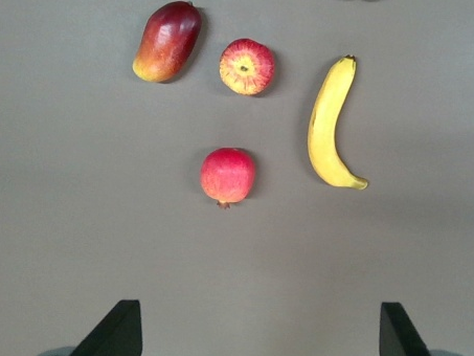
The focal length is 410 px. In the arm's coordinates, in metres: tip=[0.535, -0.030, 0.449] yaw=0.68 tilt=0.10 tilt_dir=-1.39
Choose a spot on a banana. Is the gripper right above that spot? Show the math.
Banana: at (332, 124)
Going straight down, the gripper lands at: (293, 158)
Error right in the image ≈ 0.056 m
Error up in the image ≈ 0.052 m
Image right, in the arm's axes = (cos(yaw), sin(yaw)) = (cos(0.68), sin(0.68)) = (0.778, 0.629)
Image up, in the arm's axes = (-sin(yaw), cos(yaw)) = (-0.629, 0.778)
Move = error right * image right + error up * image up = 0.056 * (0.778, 0.629) + 0.052 * (-0.629, 0.778) = (0.011, 0.076) m
Goal = tip + move = (0.535, -0.030) + (0.011, 0.076) = (0.546, 0.046) m
Distance to move = sqrt(0.011^2 + 0.076^2) = 0.077 m
Lined up (within 0.02 m)? 0.077 >= 0.02, so no
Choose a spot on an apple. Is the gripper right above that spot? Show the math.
Apple: at (248, 68)
Going straight down, the gripper lands at: (293, 158)
Error right in the image ≈ -0.053 m
Error up in the image ≈ 0.128 m
Image right, in the arm's axes = (cos(yaw), sin(yaw)) = (cos(0.68), sin(0.68)) = (0.778, 0.629)
Image up, in the arm's axes = (-sin(yaw), cos(yaw)) = (-0.629, 0.778)
Move = error right * image right + error up * image up = -0.053 * (0.778, 0.629) + 0.128 * (-0.629, 0.778) = (-0.122, 0.066) m
Goal = tip + move = (0.535, -0.030) + (-0.122, 0.066) = (0.413, 0.036) m
Distance to move = sqrt((-0.122)^2 + 0.066^2) = 0.139 m
Lined up (within 0.02 m)? 0.139 >= 0.02, so no
